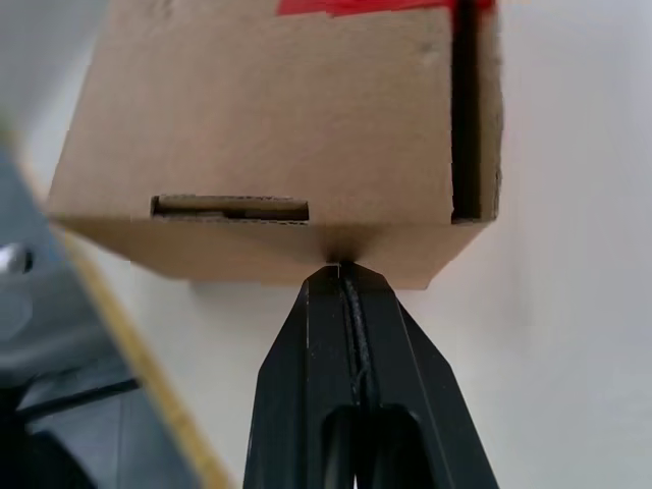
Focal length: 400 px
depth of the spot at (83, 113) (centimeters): 9.4
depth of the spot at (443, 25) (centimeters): 8.4
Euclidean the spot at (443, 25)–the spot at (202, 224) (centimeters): 6.6
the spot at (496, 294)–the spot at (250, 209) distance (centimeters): 7.9
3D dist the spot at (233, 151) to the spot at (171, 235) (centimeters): 2.5
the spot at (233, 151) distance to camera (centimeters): 8.1
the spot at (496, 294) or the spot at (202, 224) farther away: spot at (496, 294)
